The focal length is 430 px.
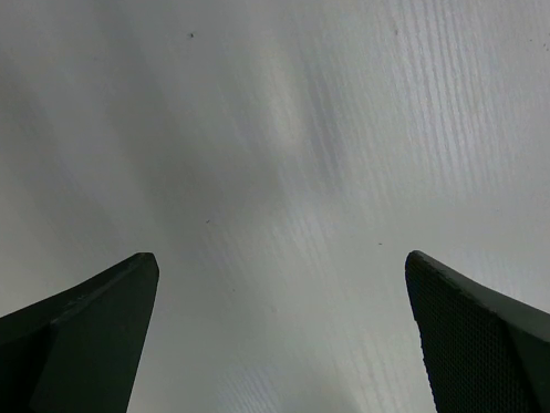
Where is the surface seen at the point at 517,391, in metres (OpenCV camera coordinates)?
(0.044, 0.034, 0.077)

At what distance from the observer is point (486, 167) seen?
0.209 m

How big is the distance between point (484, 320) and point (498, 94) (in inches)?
5.64

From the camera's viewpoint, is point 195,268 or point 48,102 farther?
point 195,268

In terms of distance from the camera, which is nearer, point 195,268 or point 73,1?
point 73,1

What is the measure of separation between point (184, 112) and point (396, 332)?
159 millimetres

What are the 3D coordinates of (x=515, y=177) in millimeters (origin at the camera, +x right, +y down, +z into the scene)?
(119, -14, 212)

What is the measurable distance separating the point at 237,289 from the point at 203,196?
0.167 feet

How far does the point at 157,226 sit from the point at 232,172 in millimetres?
43

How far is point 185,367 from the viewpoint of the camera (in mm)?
225

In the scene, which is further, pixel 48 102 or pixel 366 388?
pixel 366 388

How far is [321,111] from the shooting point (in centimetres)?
19.0

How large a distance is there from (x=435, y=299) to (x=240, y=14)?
0.426 feet

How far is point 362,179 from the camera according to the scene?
203mm

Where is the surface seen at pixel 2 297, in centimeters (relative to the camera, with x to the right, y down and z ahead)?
(-12.8, 4.3, 20.0)

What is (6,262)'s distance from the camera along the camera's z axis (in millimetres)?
195

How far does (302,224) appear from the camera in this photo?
207 mm

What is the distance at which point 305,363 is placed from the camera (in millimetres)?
234

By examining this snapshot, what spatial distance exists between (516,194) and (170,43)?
0.586ft

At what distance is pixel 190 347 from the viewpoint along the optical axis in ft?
0.728

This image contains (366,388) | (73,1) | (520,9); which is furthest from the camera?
(366,388)

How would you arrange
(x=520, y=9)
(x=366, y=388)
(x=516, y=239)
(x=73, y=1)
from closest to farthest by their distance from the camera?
1. (x=73, y=1)
2. (x=520, y=9)
3. (x=516, y=239)
4. (x=366, y=388)

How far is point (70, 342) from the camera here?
0.297ft
